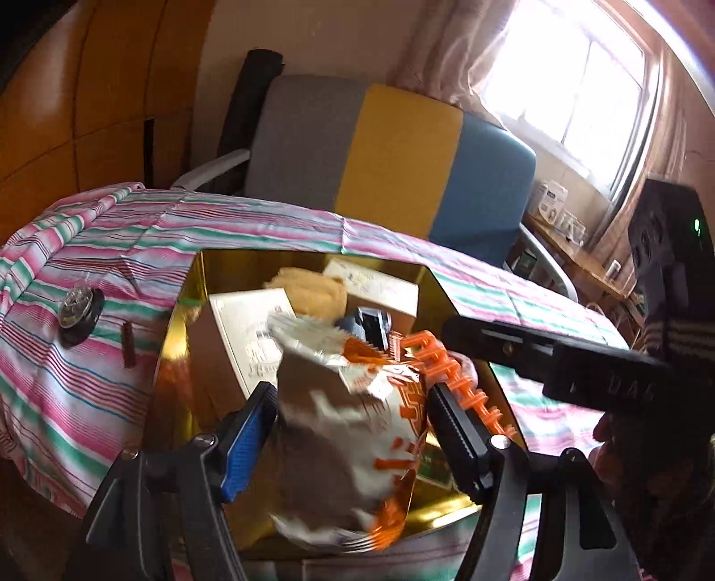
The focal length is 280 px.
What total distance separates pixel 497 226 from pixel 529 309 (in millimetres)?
657

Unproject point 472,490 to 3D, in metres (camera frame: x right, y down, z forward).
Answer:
(0.036, 0.053, 0.063)

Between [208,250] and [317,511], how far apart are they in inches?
10.32

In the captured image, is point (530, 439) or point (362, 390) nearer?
point (362, 390)

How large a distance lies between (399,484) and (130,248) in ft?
1.457

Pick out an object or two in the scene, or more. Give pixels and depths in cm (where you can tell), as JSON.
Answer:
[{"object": "padded chair", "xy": [393, 156], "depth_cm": 86.3}, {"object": "orange-and-white snack bag", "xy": [353, 429], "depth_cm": 8.9}, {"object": "striped cloth", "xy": [89, 393]}, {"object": "gold tin", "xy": [313, 257], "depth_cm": 29.7}, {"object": "small brown stick", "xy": [128, 345], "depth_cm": 20.8}]

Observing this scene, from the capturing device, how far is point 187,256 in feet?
1.061

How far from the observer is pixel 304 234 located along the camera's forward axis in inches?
16.57

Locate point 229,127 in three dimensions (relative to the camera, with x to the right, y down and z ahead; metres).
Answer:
(-0.506, -0.766, 0.867)

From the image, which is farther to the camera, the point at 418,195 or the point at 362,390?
the point at 418,195

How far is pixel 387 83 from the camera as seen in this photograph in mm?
864

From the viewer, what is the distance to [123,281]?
0.264 metres

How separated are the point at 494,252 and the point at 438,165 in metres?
0.426

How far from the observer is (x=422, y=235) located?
3.290ft

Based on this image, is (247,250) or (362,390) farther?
(247,250)

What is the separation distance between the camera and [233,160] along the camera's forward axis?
78.1cm

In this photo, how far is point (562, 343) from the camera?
0.066 meters

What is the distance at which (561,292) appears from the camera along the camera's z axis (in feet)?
2.241
